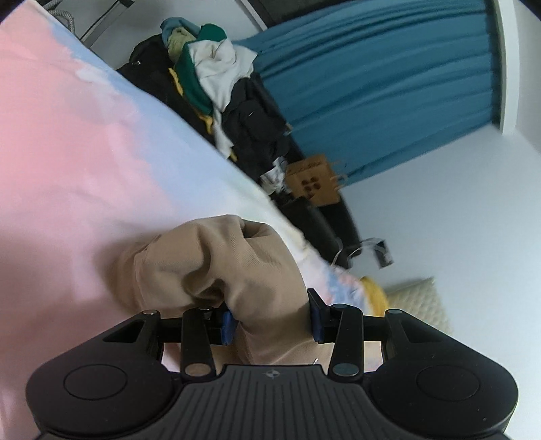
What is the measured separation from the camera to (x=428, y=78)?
1.18 metres

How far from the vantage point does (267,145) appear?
3.350ft

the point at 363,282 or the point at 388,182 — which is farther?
the point at 388,182

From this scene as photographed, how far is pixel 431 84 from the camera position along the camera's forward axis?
4.004 feet

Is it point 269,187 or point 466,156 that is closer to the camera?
point 269,187

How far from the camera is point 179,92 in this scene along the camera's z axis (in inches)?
29.38

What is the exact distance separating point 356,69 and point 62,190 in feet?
5.00

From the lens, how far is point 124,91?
236 mm

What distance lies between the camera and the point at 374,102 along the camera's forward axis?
53.28 inches

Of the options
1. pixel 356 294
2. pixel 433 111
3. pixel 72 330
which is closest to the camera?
pixel 72 330

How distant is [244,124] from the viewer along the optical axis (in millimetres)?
902

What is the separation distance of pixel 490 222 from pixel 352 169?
1.10 metres

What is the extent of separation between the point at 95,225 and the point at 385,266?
5.232ft

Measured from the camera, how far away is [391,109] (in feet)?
4.56

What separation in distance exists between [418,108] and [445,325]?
4.580 ft

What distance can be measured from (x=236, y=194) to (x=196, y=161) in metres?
0.10

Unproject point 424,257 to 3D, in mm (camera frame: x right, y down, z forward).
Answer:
(948, 126, 1386)

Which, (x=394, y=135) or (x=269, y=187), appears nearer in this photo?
(x=269, y=187)

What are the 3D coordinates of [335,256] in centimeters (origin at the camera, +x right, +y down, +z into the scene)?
(32.6, 10.1, 129.2)

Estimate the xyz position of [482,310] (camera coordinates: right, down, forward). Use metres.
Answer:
(1.210, 0.424, 1.046)

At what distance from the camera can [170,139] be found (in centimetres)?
29.1

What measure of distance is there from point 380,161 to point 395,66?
0.77 metres

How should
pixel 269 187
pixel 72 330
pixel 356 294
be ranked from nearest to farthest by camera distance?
pixel 72 330
pixel 356 294
pixel 269 187
